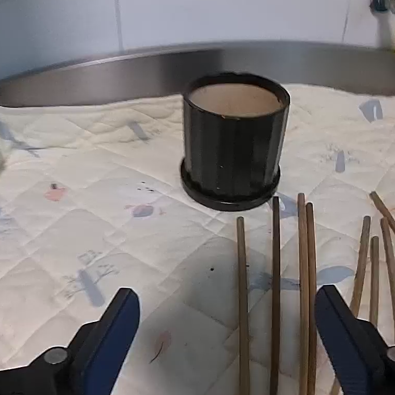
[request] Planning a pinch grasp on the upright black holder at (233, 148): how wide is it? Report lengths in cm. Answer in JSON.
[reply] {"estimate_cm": 9.6}
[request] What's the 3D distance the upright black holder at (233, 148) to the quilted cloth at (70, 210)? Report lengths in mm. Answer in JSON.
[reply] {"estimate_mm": 188}
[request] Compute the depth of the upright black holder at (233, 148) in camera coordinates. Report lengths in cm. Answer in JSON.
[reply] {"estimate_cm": 27.8}
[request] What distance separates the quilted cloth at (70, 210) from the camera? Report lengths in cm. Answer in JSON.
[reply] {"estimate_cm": 31.8}
